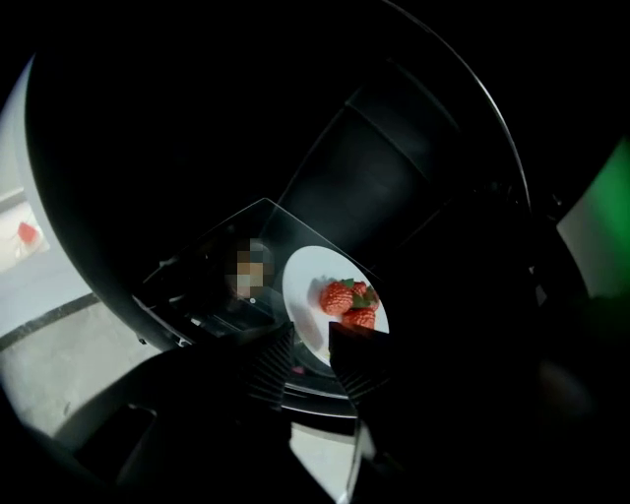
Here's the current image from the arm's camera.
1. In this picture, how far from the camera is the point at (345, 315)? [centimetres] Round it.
Relative to the camera, the point at (345, 315) sits at a depth of 13 cm.
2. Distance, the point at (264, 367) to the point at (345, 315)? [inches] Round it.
The vector from the point at (264, 367) to the point at (345, 315) has a length of 3 in.
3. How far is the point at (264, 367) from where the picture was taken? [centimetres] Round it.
The point at (264, 367) has a depth from the camera of 6 cm.
